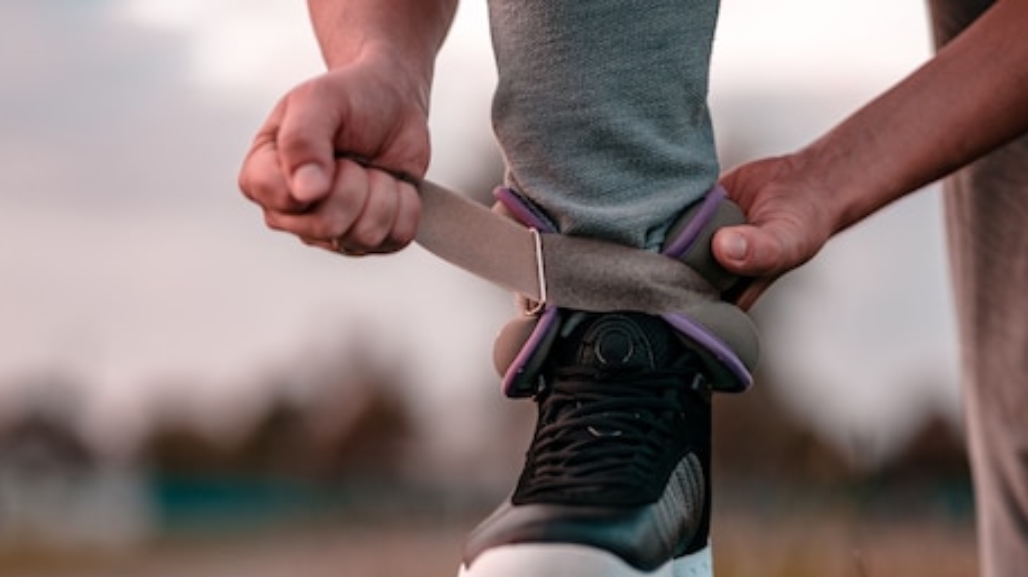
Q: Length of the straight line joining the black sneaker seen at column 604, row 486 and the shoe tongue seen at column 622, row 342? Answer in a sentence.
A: Going straight from the black sneaker seen at column 604, row 486 to the shoe tongue seen at column 622, row 342 covers 0.09 m.
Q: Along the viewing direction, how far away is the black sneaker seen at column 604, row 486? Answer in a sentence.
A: Looking through the camera, the black sneaker seen at column 604, row 486 is about 1.28 m away.
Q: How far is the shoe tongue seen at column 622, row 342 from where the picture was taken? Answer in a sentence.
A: The camera's distance to the shoe tongue seen at column 622, row 342 comes out to 1.33 m.
